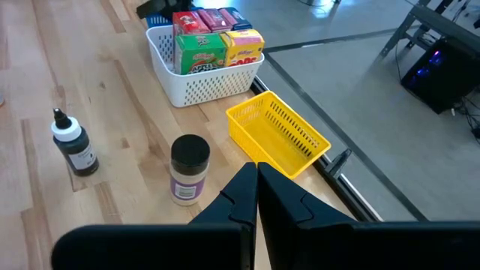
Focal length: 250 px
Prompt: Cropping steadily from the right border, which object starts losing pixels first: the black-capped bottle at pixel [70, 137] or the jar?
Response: the jar

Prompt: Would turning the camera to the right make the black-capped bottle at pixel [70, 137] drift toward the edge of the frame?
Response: yes

